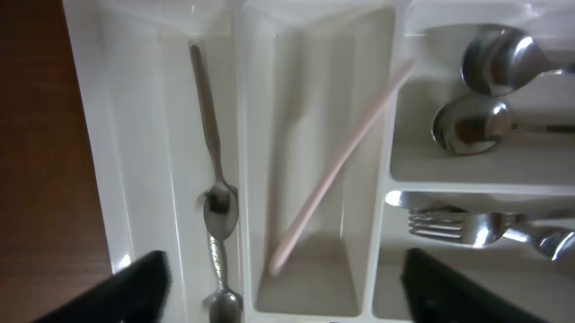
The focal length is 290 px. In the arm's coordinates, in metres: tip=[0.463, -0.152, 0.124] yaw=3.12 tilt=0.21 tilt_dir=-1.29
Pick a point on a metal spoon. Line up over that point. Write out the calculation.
Metal spoon: at (506, 61)
Going straight down, the gripper lands at: (297, 163)
Offset right in the image ≈ 0.131 m
Offset up in the image ≈ 0.074 m
Image right, in the arm's axes = (cos(yaw), sin(yaw)) = (cos(3.12), sin(3.12)) = (-1.000, 0.022)
Image up, in the arm's axes = (-sin(yaw), cos(yaw)) = (-0.022, -1.000)
Move = offset right × image right + offset up × image up = 0.131 × (-1.000, 0.022) + 0.074 × (-0.022, -1.000) = (-0.133, -0.071) m
Goal = tip + move = (0.463, -0.152) + (-0.133, -0.071) = (0.330, -0.223) m
Distance to move = √((-0.133)² + (-0.071)²) = 0.151 m
Already lined up (within 0.02 m)? 0.151 ≥ 0.02, so no
